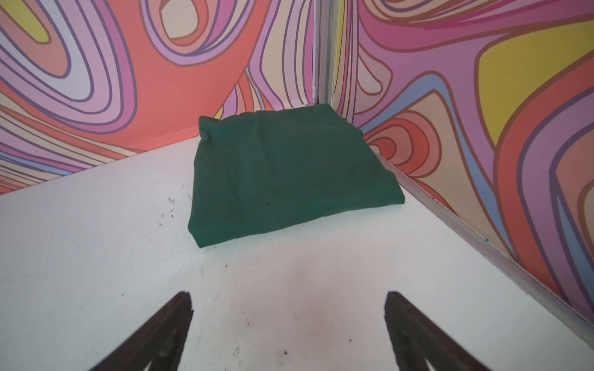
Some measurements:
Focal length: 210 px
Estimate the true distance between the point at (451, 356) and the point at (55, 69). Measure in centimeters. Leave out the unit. 52.5
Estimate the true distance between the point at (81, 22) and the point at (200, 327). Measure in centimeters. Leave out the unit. 42.6
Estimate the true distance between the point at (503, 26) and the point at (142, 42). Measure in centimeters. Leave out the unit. 47.0
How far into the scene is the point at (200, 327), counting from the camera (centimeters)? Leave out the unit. 19.0
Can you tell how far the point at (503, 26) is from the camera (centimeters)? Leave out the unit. 19.6
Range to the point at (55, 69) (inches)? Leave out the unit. 12.6
